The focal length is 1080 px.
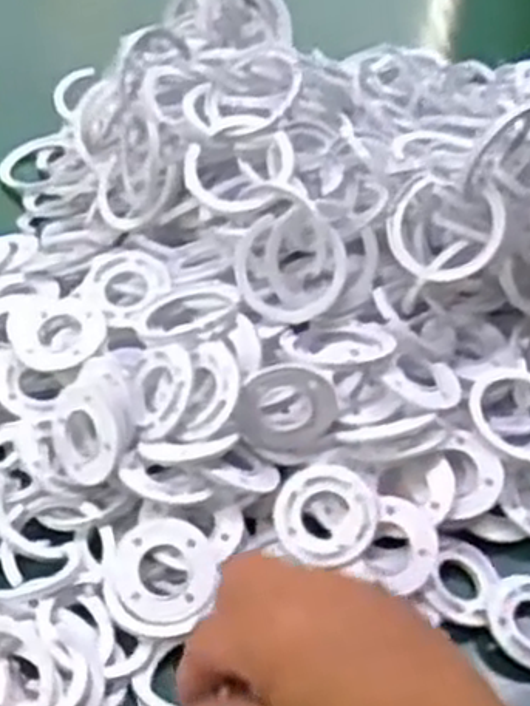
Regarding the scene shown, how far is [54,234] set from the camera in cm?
61.1

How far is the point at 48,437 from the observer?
1.574ft

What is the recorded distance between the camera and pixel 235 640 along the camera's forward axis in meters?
0.360

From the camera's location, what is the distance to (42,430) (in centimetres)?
48.0

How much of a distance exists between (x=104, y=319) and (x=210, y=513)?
0.108m

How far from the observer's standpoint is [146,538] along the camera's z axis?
1.482 ft

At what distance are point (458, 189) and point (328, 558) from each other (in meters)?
0.172

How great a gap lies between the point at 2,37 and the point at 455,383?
4.728ft

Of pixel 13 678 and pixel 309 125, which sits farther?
pixel 309 125

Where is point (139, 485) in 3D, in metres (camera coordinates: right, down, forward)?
(-0.054, 0.057, 0.457)

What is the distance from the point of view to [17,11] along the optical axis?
1718 millimetres

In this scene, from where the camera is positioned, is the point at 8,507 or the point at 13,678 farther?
the point at 8,507

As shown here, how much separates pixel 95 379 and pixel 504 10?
3.443 ft

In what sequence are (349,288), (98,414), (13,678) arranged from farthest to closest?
(349,288) → (98,414) → (13,678)

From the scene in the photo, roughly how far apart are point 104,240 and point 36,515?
0.166 meters

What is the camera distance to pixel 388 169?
0.514m

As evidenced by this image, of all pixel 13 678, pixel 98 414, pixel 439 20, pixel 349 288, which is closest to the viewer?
pixel 13 678

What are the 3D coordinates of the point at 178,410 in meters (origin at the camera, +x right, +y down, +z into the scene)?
(-0.037, 0.025, 0.462)

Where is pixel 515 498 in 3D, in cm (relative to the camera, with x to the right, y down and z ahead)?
(11.3, 6.7, 49.6)

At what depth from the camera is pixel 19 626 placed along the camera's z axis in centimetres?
41.6

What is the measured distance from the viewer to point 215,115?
20.80 inches

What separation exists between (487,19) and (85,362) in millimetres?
1031

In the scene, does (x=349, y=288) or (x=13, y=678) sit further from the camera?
(x=349, y=288)
